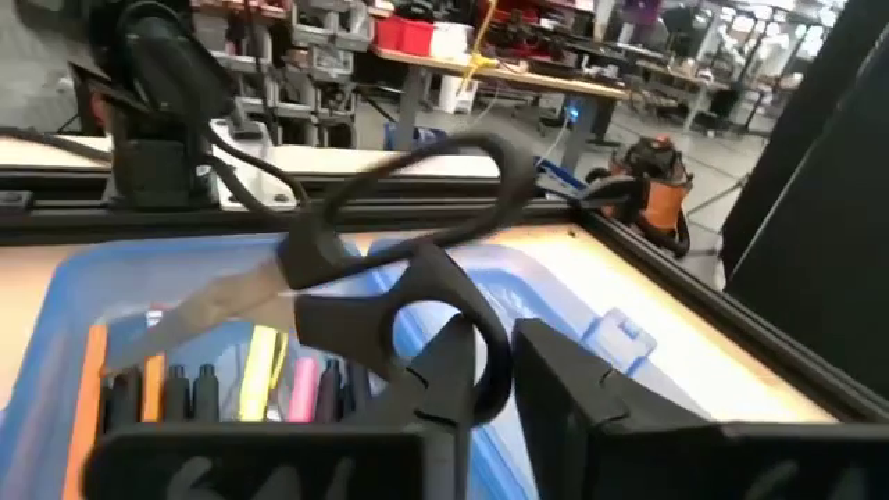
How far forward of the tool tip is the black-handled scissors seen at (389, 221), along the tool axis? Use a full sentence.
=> Ignoring sideways offset, the black-handled scissors seen at (389, 221) are ahead of the fingertips along the approach axis by 25 centimeters.
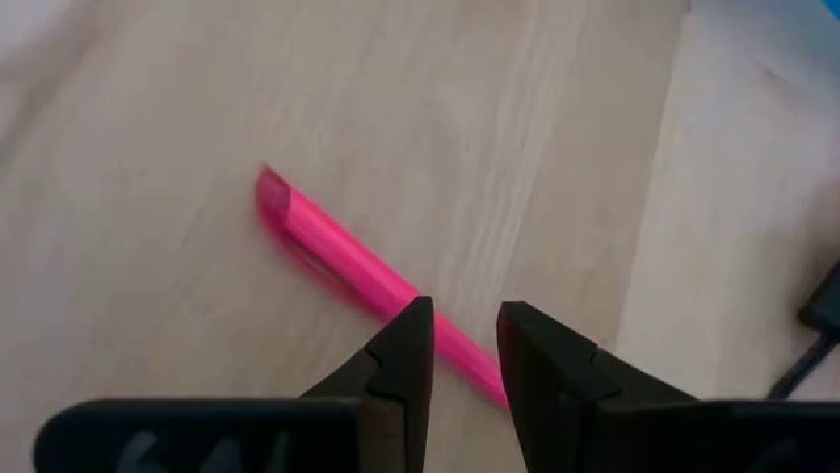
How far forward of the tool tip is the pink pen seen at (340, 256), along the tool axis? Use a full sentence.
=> Ignoring sideways offset, the pink pen seen at (340, 256) is ahead of the fingertips along the approach axis by 2 centimeters.
